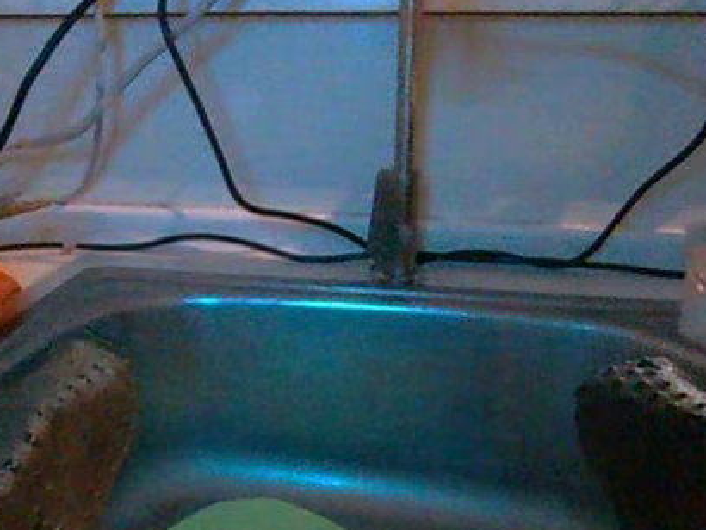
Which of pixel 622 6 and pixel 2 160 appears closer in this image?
pixel 622 6

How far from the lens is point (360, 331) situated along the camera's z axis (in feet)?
1.730

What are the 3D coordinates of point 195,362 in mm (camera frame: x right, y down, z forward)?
(-125, 76, 532)

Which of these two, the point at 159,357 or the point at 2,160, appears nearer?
the point at 159,357

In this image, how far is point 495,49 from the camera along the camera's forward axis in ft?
1.762

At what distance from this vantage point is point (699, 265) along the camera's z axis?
0.468 metres

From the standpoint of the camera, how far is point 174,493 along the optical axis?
52.6 centimetres

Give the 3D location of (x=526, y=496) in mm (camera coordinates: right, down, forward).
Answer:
(132, 178, 528)

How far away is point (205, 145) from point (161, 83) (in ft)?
0.199

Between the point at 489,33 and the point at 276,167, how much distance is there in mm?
196

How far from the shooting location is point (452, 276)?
1.866 ft

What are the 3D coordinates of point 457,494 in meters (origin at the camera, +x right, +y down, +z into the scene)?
(0.081, 0.181, 0.537)

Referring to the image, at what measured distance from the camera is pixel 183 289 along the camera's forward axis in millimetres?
539

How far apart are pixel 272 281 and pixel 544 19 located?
0.923 feet

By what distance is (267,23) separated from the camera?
543mm

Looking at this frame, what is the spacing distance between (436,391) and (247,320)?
15.5 centimetres

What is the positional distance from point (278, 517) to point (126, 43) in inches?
15.44

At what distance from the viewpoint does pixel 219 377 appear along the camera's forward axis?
539mm

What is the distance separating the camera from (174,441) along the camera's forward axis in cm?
53.8

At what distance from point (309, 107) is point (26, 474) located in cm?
51.8
